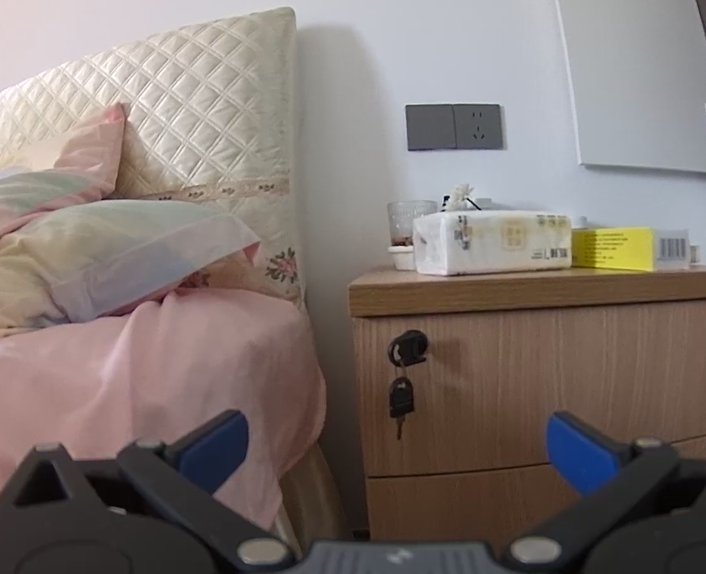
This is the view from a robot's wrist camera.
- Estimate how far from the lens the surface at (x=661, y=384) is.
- 0.341 metres
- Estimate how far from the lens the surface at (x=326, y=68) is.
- 0.769 metres
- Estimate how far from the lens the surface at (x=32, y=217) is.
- 0.377 metres
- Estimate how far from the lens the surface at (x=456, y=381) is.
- 0.358 metres
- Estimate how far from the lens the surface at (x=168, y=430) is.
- 0.244 metres
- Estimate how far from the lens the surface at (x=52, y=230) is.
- 0.348 metres
